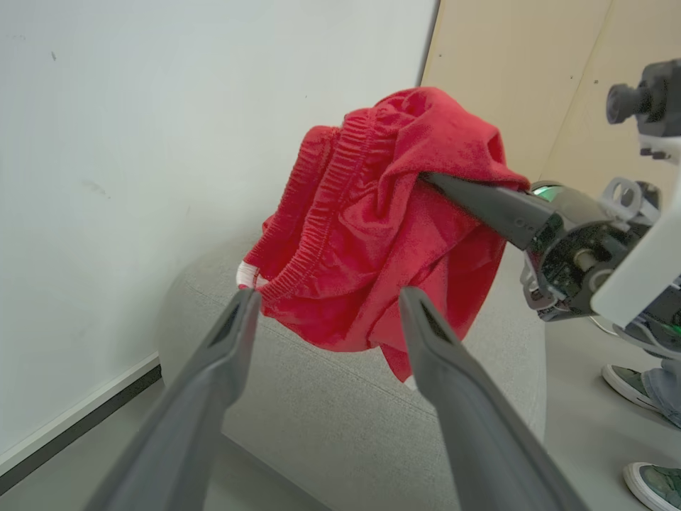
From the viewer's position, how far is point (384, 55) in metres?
1.193

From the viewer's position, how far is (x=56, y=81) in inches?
15.53

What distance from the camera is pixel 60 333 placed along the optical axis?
1.624ft

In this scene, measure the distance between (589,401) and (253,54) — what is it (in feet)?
3.798

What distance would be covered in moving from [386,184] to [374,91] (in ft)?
3.801

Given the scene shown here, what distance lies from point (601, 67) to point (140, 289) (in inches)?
65.72

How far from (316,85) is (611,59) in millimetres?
1148

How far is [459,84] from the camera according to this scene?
4.997ft

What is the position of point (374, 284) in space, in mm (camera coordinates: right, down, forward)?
(19, 17, 195)

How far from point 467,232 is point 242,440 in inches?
18.86

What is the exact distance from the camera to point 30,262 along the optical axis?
428 mm

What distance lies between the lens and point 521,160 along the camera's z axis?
4.991ft

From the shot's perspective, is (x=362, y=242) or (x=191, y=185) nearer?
(x=362, y=242)

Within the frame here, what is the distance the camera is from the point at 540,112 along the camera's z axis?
4.712 ft

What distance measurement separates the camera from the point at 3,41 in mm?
337

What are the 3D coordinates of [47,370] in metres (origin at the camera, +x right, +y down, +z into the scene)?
(-0.455, 0.178, 0.492)

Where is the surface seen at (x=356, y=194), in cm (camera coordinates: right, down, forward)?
(0.8, -3.3, 19.0)

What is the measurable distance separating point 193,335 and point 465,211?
42.8 cm

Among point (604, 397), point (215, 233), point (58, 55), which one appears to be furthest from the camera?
point (604, 397)

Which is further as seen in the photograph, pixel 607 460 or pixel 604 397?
pixel 604 397

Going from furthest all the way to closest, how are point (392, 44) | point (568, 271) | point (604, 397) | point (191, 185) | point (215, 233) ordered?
point (392, 44)
point (604, 397)
point (215, 233)
point (191, 185)
point (568, 271)

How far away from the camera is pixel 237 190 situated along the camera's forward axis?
29.89 inches

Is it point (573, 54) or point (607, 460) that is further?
point (573, 54)
